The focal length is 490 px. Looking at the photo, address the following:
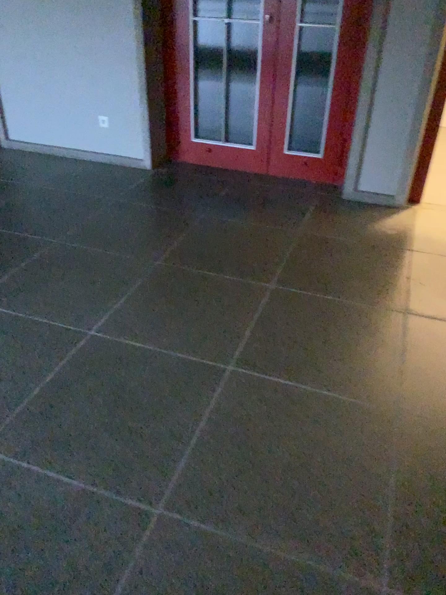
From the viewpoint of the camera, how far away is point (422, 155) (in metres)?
3.38

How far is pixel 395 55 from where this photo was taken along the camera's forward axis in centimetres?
306

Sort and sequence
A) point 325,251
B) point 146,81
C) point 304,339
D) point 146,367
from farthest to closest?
point 146,81, point 325,251, point 304,339, point 146,367

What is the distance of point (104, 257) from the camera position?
2818mm

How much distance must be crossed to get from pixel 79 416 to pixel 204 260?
1.25 m

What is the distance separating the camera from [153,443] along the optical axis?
1727mm

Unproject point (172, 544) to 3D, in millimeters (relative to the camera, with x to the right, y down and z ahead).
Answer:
(-145, 732, 1429)

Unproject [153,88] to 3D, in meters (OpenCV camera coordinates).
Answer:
(-0.54, -1.58, 3.84)

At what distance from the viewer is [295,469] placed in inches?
64.8

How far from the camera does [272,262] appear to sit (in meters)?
2.80

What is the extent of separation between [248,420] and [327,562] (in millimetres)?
561

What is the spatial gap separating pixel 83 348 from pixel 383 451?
1281 millimetres

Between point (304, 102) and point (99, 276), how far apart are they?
206 cm

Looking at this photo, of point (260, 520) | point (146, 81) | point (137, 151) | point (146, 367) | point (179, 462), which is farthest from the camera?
point (137, 151)

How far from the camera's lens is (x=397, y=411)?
1879mm

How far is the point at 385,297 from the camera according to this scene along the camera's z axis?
99.9 inches

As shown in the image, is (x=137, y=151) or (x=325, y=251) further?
(x=137, y=151)

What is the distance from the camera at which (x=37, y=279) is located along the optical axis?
2.62 meters

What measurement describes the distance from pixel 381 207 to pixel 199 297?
1.72 meters

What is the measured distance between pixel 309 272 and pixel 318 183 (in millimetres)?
1314

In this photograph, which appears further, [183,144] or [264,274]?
[183,144]

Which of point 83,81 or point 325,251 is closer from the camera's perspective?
point 325,251

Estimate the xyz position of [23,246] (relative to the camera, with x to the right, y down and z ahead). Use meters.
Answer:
(-1.17, -0.26, 2.91)
